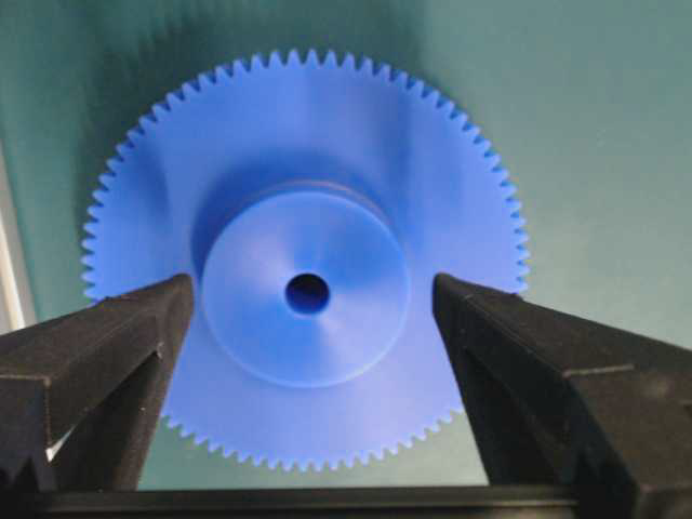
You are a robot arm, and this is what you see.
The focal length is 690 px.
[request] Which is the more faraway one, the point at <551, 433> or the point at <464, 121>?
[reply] point at <464, 121>
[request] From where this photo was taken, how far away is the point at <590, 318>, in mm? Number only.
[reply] 210
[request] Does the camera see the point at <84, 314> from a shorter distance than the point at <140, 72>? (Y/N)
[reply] Y.
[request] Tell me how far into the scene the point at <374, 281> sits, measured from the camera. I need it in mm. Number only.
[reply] 183
